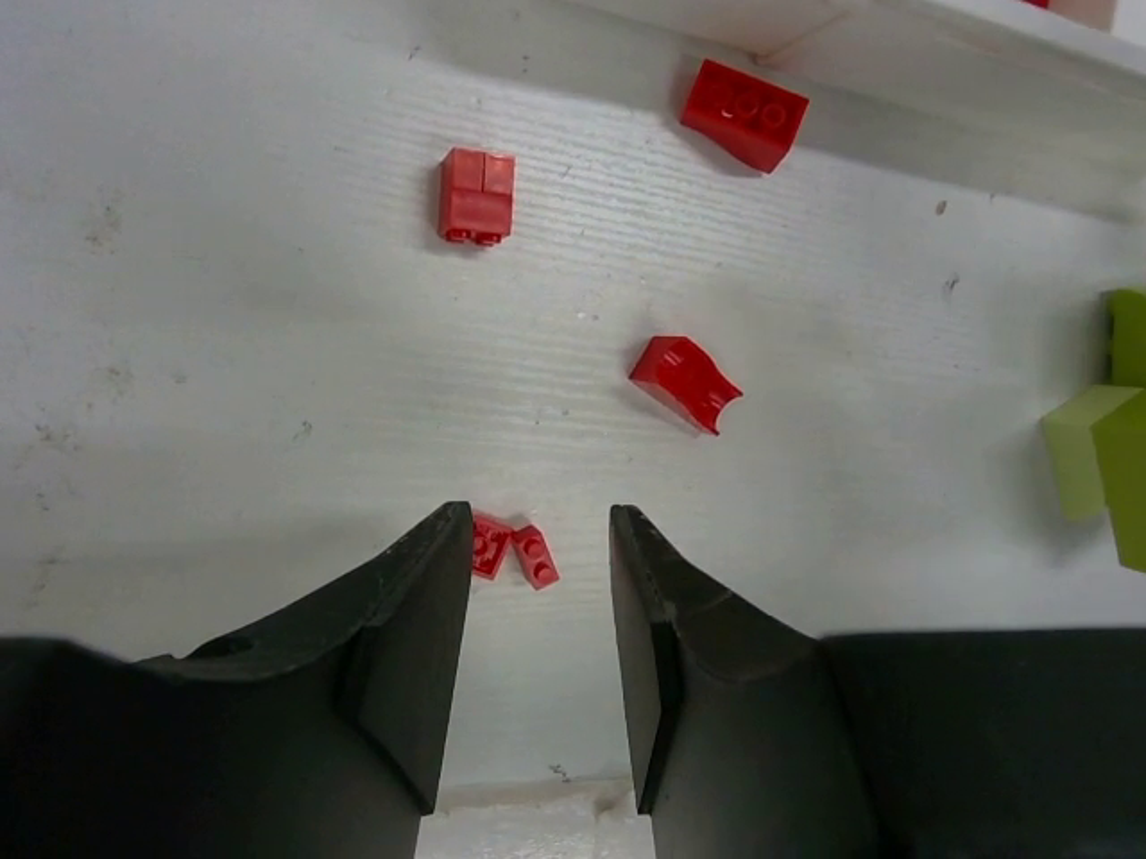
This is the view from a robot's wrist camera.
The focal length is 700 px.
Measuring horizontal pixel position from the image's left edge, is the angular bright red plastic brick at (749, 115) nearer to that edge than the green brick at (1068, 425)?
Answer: yes
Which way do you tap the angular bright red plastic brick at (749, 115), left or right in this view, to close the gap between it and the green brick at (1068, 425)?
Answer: right
